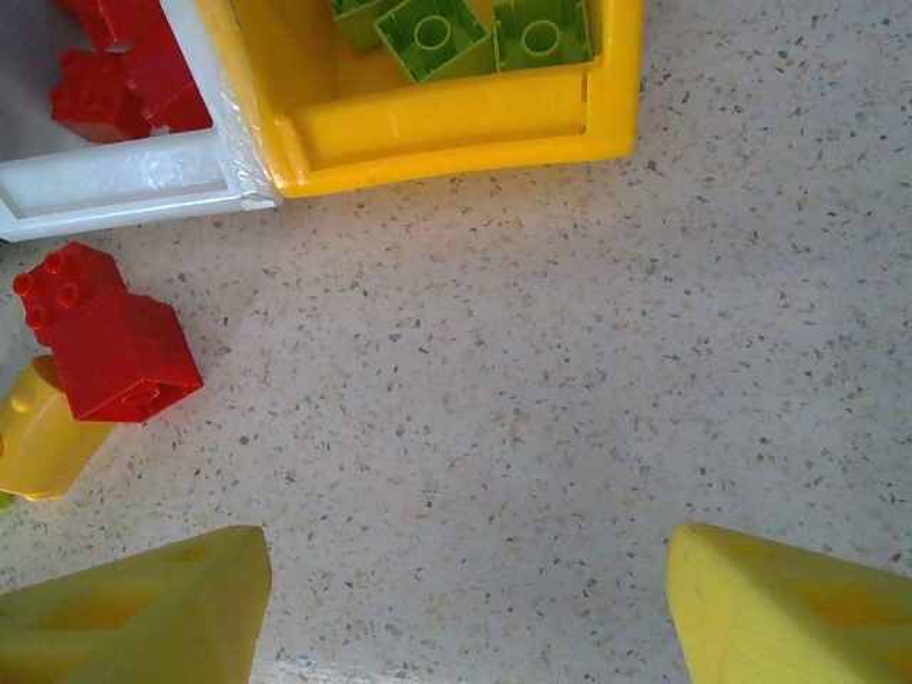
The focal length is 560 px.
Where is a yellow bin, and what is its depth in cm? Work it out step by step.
Position in the image: (339, 121)
Opposite edges: (240, 99), (637, 99)
Size in pixels = 637 - 240 = 397 px
Real size ≈ 11.8 cm
Distance = focal length * real size / size in pixels = 560 * 11.8 / 397 = 16.6 cm
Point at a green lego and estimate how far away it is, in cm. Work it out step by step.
Position in the image: (438, 39)
Opposite edges: (386, 45), (489, 32)
Size in pixels = sqrt((489 - 386)^2 + (45 - 32)^2) = 104 px
Real size ≈ 3.7 cm
Distance = focal length * real size / size in pixels = 560 * 3.7 / 104 = 19.9 cm
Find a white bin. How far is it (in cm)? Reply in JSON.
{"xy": [64, 184], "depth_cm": 19.9}
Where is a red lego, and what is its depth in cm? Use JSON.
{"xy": [71, 277], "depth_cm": 21.7}
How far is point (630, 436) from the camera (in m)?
0.185
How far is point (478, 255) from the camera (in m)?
0.205
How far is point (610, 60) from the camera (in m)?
0.153
